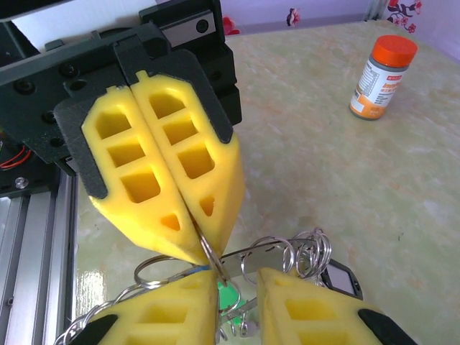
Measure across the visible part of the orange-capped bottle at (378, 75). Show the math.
True span ≈ 4.9 cm
Edge pixels: (364, 68), (397, 85)
Span in pixels = √((397 - 364)² + (85 - 68)²) = 37 px
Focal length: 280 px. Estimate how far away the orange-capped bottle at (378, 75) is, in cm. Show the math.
Distance = focal length × true span / span in pixels = 280 × 4.9 / 37 = 37.1 cm
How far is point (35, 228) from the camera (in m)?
0.30
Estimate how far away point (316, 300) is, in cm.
7.0
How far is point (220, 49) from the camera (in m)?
0.14
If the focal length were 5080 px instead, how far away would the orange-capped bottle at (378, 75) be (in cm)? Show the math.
Distance = focal length × true span / span in pixels = 5080 × 4.9 / 37 = 672.8 cm
